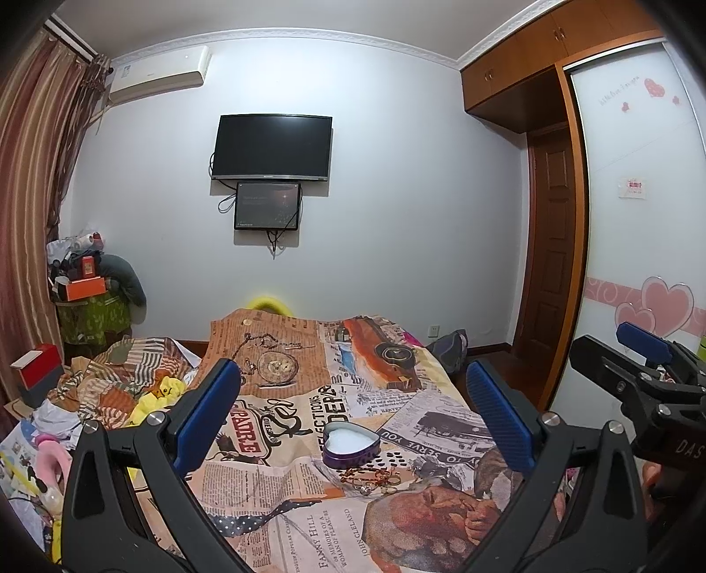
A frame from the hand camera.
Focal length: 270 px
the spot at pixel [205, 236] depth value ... 1.50 m.
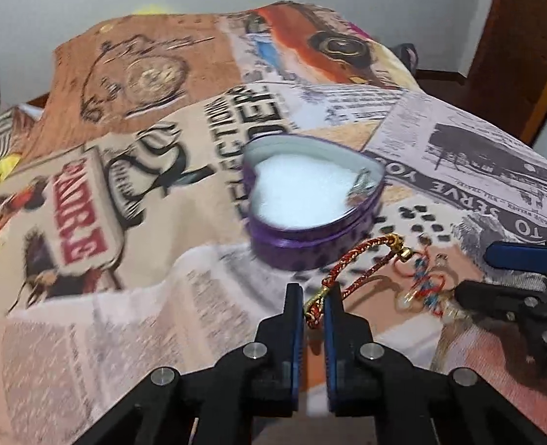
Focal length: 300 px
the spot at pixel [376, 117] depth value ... 0.29 m.
